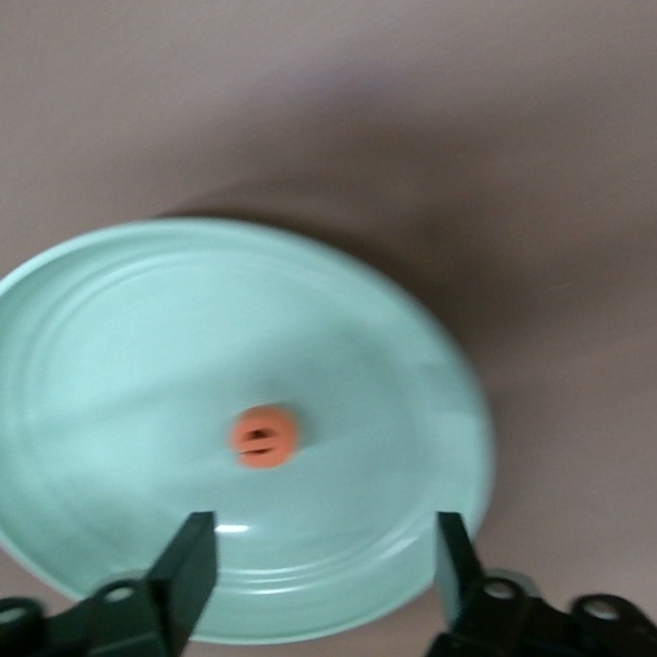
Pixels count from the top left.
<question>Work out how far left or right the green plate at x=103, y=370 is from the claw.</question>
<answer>Should be 3.3 inches left.</answer>
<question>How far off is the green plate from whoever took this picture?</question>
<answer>Its depth is about 7.7 inches.</answer>
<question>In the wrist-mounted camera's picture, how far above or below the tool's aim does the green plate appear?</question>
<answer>Move 1.8 inches up.</answer>
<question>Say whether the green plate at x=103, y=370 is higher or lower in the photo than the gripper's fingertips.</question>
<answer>In the photo, the green plate at x=103, y=370 appears higher than the gripper's fingertips.</answer>
